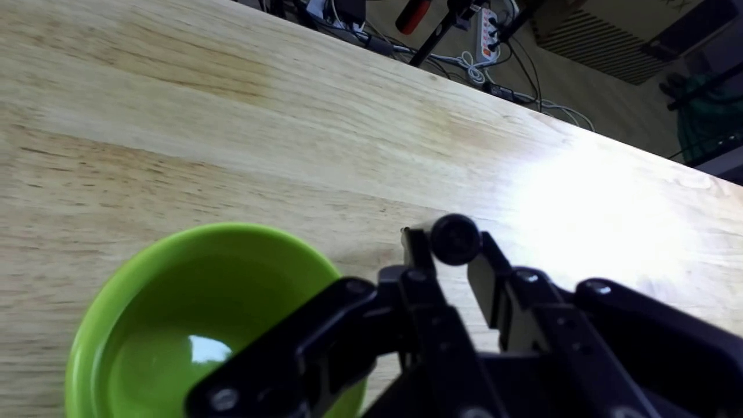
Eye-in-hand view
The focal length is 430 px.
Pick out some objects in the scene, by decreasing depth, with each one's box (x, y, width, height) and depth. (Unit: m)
1. cardboard box: [531, 0, 207, 84]; 2.092 m
2. white power strip: [475, 8, 22, 55]; 1.693 m
3. green bowl: [65, 223, 300, 195]; 0.190 m

